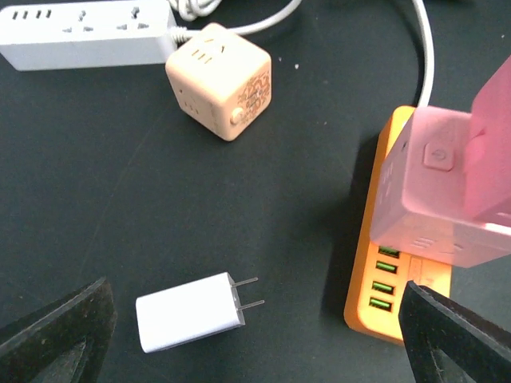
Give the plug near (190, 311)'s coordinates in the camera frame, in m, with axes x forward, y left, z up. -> (0.162, 0.034, -0.061)
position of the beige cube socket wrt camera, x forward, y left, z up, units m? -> (0.213, 0.025, 0.081)
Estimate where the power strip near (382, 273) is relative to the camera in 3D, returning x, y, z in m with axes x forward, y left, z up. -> (0.182, -0.073, -0.047)
